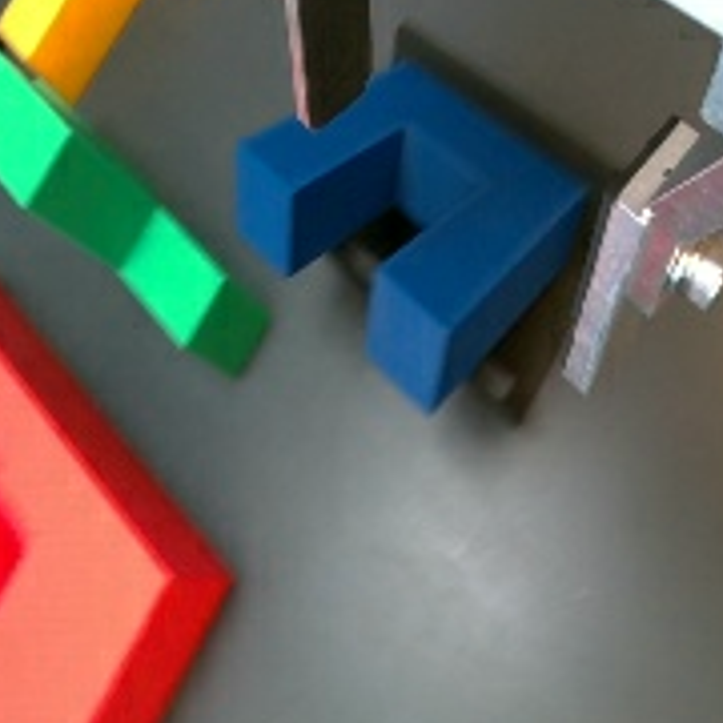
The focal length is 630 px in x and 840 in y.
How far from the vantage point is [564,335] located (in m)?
0.27

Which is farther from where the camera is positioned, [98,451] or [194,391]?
[194,391]

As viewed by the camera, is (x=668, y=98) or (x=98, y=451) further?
(x=98, y=451)

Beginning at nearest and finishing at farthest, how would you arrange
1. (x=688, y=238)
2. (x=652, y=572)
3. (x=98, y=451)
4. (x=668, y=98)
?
(x=688, y=238), (x=652, y=572), (x=668, y=98), (x=98, y=451)

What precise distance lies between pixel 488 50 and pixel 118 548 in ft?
0.80

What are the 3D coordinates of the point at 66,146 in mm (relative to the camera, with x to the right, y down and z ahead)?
(-118, -65, 257)

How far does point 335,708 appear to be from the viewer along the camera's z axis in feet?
0.91

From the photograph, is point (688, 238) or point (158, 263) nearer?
point (688, 238)

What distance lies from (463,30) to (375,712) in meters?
0.25

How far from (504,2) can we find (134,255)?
0.680ft

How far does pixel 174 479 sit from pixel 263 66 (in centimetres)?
17.8

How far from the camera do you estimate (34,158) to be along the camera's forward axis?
0.850 feet

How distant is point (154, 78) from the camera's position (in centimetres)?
38.4

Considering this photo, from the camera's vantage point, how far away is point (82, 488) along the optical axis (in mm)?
277

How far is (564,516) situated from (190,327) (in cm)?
17.4

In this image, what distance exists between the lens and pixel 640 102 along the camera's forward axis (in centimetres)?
28.2

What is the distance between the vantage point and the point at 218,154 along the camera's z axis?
1.171 feet

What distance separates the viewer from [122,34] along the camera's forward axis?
0.40m

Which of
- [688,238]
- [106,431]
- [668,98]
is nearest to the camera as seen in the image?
[688,238]

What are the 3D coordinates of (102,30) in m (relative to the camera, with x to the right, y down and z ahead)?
(-0.159, -0.153, 0.393)

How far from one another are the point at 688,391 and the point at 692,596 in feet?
0.20

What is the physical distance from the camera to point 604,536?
25.4 cm

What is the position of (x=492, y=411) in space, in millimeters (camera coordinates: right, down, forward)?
(59, 17, 279)
